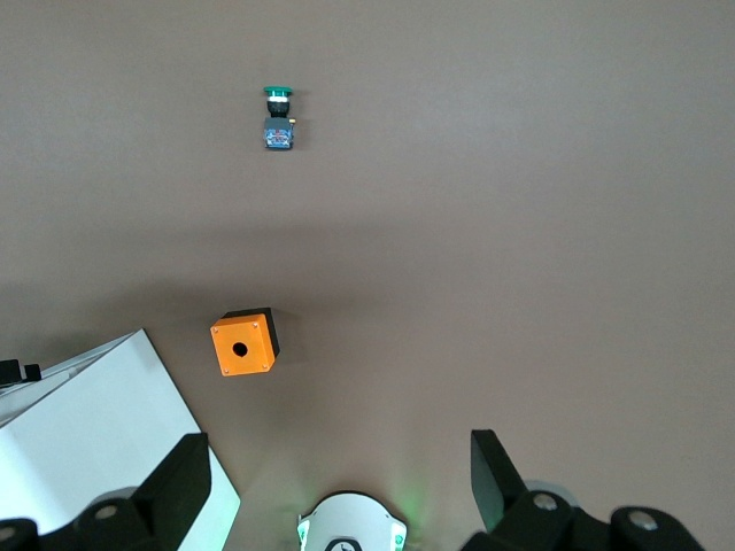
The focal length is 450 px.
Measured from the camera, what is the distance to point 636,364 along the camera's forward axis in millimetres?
673

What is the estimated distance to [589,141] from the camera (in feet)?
1.949

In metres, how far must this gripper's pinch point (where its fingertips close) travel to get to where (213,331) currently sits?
0.514

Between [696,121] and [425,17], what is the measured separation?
0.381 meters

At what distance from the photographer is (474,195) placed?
622 mm

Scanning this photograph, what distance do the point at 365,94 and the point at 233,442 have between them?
596 millimetres

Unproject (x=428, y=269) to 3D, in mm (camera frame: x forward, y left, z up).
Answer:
(654, -86, 12)

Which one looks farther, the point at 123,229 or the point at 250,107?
the point at 123,229

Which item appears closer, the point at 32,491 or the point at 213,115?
the point at 32,491

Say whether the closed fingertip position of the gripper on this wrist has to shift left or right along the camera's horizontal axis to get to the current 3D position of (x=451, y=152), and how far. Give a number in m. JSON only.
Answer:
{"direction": "right", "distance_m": 0.123}

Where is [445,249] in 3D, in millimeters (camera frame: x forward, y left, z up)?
(645, -108, 40)

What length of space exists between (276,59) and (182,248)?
30.4cm

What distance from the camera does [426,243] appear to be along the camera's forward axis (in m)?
0.645

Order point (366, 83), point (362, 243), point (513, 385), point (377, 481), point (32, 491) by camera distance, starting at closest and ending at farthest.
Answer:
point (32, 491), point (366, 83), point (362, 243), point (513, 385), point (377, 481)

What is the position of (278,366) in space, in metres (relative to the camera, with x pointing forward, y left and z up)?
(0.711, 0.147, -0.143)

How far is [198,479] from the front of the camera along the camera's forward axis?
5.50 inches

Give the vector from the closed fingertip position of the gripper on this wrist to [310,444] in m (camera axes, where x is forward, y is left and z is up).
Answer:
(0.584, 0.090, -0.223)

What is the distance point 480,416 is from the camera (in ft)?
2.341

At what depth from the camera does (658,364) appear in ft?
2.204

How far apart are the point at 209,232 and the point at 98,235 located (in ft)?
0.575

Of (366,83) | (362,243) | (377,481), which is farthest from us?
(377,481)

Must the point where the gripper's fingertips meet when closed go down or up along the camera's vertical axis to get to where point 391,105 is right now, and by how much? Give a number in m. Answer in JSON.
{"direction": "up", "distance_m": 0.292}

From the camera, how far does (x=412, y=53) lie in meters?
0.578

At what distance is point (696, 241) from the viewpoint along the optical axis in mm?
620

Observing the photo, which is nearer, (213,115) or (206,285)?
(213,115)

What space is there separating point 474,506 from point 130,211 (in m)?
0.737

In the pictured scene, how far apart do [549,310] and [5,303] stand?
0.855 meters
